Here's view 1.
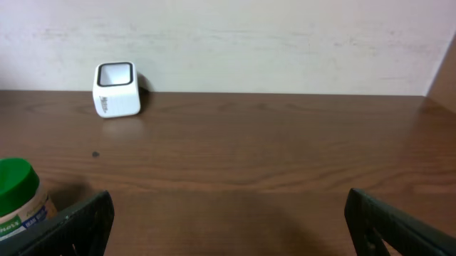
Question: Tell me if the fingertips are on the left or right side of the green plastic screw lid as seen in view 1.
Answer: right

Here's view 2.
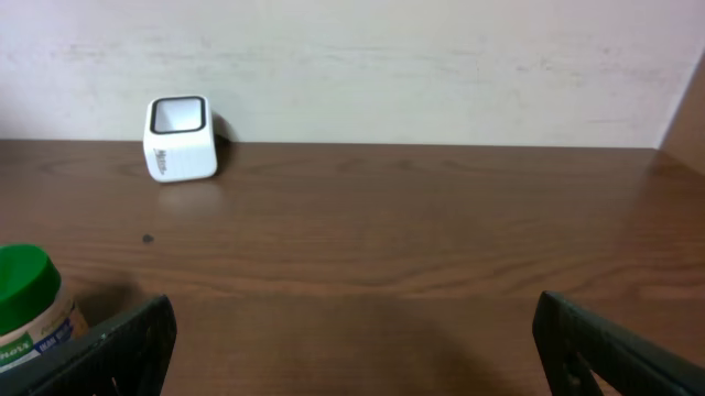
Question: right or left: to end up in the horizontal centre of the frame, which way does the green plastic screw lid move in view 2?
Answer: right

